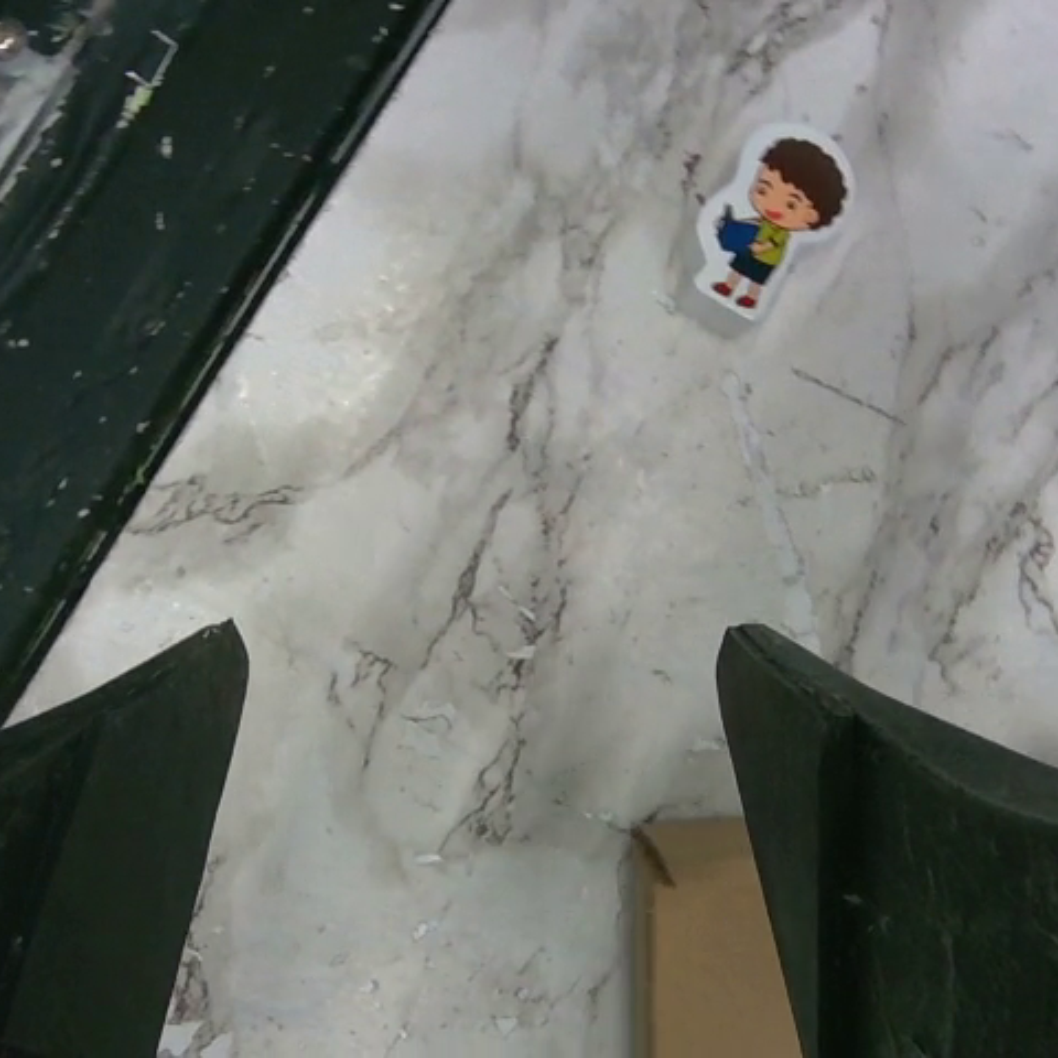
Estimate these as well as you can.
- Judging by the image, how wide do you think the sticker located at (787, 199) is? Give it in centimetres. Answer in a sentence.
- The width across the sticker located at (787, 199) works out to 2.4 centimetres.
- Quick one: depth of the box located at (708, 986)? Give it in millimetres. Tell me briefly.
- The box located at (708, 986) sits 212 millimetres from the camera.
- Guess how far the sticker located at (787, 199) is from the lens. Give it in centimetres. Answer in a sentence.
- In camera coordinates, the sticker located at (787, 199) has a depth of 20.6 centimetres.
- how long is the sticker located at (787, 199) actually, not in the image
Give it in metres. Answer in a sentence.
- In the real world, the longest dimension of the sticker located at (787, 199) is about 0.049 metres.
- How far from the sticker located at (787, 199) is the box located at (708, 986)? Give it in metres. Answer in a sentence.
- Measured point to point, the box located at (708, 986) and the sticker located at (787, 199) are 0.192 metres apart.
